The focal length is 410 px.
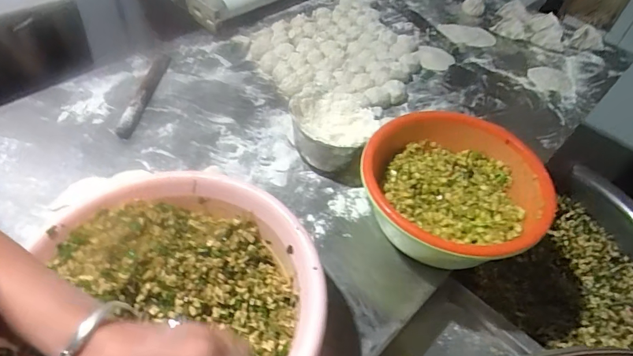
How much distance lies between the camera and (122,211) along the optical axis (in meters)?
0.528

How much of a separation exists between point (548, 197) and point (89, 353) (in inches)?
23.22

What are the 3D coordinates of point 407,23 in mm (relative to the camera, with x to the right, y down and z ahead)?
(237, -402, 1072)

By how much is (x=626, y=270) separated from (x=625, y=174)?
3.061ft

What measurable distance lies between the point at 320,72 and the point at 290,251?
19.33 inches

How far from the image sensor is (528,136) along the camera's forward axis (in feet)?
2.684

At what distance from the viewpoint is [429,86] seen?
3.066ft

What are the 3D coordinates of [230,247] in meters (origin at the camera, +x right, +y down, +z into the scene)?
(-0.113, 0.092, 0.545)

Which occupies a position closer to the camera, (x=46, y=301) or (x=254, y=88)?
(x=46, y=301)

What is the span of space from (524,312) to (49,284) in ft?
2.388

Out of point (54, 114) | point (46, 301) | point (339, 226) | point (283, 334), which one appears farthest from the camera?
point (54, 114)

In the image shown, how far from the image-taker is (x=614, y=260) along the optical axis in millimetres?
824

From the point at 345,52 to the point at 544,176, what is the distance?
0.514 meters

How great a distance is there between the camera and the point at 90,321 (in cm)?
28.6

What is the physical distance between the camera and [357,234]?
0.663 m

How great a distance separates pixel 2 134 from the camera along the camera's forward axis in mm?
719

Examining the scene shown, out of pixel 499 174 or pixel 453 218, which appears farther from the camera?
pixel 499 174

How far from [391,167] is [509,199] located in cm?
19.3

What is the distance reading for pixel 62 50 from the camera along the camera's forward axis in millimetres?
1346

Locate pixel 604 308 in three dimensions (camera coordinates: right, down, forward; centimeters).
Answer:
(51.7, 23.3, 73.8)

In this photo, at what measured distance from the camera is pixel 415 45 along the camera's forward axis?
1.019 meters

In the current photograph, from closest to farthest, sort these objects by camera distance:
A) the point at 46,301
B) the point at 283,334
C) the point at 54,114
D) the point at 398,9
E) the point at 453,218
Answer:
the point at 46,301
the point at 283,334
the point at 453,218
the point at 54,114
the point at 398,9

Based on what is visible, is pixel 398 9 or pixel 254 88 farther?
pixel 398 9
